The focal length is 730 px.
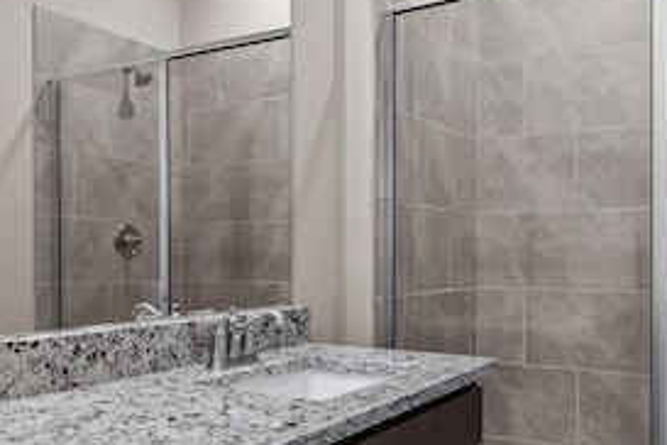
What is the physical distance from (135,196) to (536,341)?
166 centimetres

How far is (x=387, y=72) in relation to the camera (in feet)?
7.52

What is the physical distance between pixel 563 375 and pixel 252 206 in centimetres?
135

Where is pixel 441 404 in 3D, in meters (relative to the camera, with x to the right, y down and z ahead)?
(0.21, 0.36, 1.43)

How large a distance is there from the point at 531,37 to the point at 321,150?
38.9 inches

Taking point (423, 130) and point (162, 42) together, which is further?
point (423, 130)

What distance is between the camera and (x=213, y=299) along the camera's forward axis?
175 centimetres

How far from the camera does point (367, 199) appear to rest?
2.19m

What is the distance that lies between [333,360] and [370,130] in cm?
76

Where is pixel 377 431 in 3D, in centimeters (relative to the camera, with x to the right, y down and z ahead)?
(7, 35, 121)

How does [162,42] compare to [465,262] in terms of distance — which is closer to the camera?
[162,42]

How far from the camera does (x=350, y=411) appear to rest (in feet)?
3.68

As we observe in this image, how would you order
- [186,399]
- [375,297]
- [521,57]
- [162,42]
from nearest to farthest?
[186,399] < [162,42] < [375,297] < [521,57]

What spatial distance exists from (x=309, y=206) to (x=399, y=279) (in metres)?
0.40

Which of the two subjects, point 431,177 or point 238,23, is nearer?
point 238,23

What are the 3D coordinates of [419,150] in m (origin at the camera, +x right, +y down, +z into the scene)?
(0.28, -0.23, 2.41)

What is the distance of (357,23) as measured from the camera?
2.22 meters

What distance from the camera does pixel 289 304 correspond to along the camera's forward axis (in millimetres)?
1991

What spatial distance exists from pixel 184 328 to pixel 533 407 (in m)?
1.52

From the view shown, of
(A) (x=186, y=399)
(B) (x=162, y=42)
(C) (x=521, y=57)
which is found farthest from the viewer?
(C) (x=521, y=57)

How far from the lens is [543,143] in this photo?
8.65 feet

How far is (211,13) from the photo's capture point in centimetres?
175

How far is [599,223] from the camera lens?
247 centimetres
